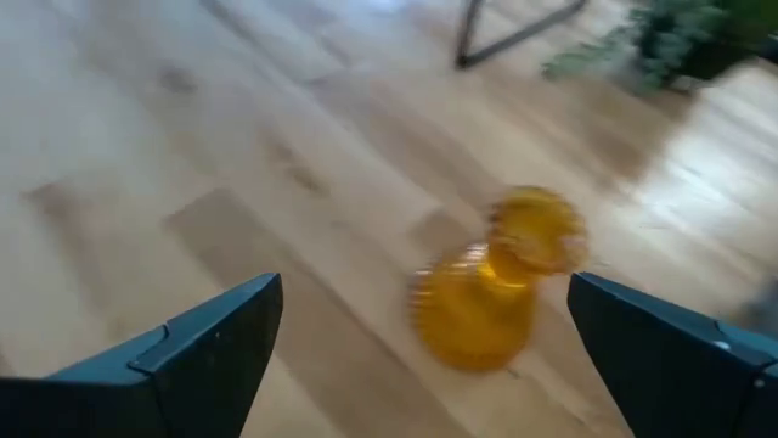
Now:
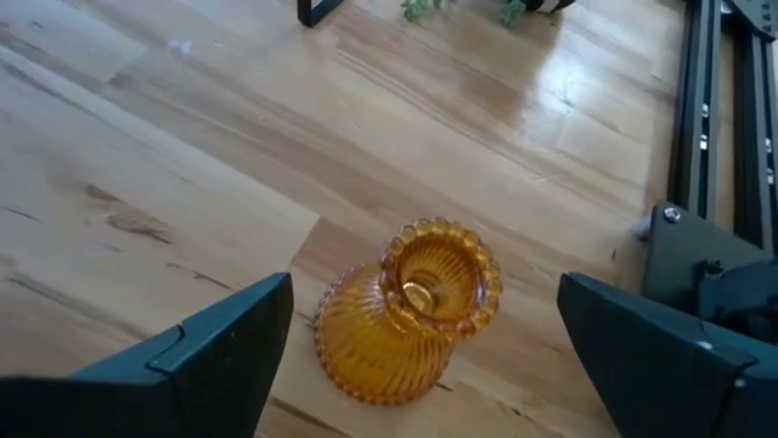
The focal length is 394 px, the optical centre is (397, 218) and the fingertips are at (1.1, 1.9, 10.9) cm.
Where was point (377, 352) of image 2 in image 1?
[458, 310]
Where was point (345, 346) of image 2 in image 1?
[432, 301]
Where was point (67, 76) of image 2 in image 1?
[285, 72]
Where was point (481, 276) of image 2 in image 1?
[572, 237]
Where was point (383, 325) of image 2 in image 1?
[468, 287]
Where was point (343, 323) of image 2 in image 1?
[434, 282]
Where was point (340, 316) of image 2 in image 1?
[433, 277]
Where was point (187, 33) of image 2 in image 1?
[371, 62]
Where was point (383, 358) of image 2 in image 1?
[463, 317]
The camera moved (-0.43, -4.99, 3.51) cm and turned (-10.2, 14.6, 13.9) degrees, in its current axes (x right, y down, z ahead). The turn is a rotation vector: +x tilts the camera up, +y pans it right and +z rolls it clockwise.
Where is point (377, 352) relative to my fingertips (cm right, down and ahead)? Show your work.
Same point in image 1: (458, 310)
Lens distortion: small
Corrected for the turn = (458, 310) rotated by (10.2, -14.6, -13.9) degrees = (369, 233)
Shift in y = 233 - 352 = -119 px
Pixels from centre = 233 - 218 = 15 px
Depth = (focal length * move down - pixels from centre * move ahead) / shift = (394 * (-4.99) - 15 * 3.51) / (-119) = (-1966.06 - 52.65) / (-119) = -2018.71 / (-119) = 17.0 cm
Right of the camera = (x - centre x) * depth / focal length = (377 - 397) * 17.0 / 394 = -0.9 cm
Down from the camera = (y - centre y) * depth / focal length = (352 - 218) * 17.0 / 394 = 5.8 cm
Offset = (right, down, depth) - fingertips = (-0.9, 5.8, 17.0) - (1.1, 1.9, 10.9) = (-2.0, 3.9, 6.1) cm
Between the fingers? no
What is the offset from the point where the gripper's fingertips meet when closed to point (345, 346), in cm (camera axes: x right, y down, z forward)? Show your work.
Same point in image 1: (432, 301)
Lens distortion: small
Corrected for the turn = (432, 301) rotated by (10.2, -14.6, -13.9) degrees = (342, 232)
Shift in y = 232 - 346 = -114 px
Pixels from centre = 232 - 218 = 14 px
Depth = (focal length * move down - pixels from centre * move ahead) / shift = (394 * (-4.99) - 14 * 3.51) / (-114) = (-1966.06 - 49.14) / (-114) = -2015.2 / (-114) = 17.7 cm
Right of the camera = (x - centre x) * depth / focal length = (345 - 397) * 17.7 / 394 = -2.3 cm
Down from the camera = (y - centre y) * depth / focal length = (346 - 218) * 17.7 / 394 = 5.8 cm
Offset = (right, down, depth) - fingertips = (-2.3, 5.8, 17.7) - (1.1, 1.9, 10.9) = (-3.4, 3.9, 6.8) cm
Between the fingers? no
